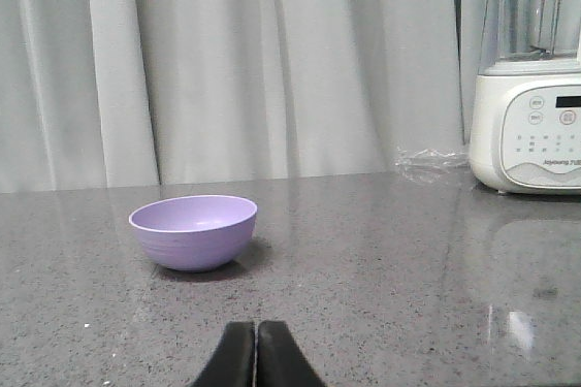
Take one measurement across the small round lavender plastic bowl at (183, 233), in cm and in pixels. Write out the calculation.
True span ≈ 11.4 cm
Opposite edges: (135, 233), (252, 233)
Span in the image = 252 - 135 = 117 px
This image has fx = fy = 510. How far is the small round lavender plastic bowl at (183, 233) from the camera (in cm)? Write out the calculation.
Depth = focal length · true span / span in the image = 510 · 11.4 / 117 = 49.7 cm
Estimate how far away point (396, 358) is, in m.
0.360
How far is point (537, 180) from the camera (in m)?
0.681
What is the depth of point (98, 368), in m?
0.368
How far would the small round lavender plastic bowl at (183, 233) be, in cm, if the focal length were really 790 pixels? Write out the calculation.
Depth = focal length · true span / span in the image = 790 · 11.4 / 117 = 77.0 cm
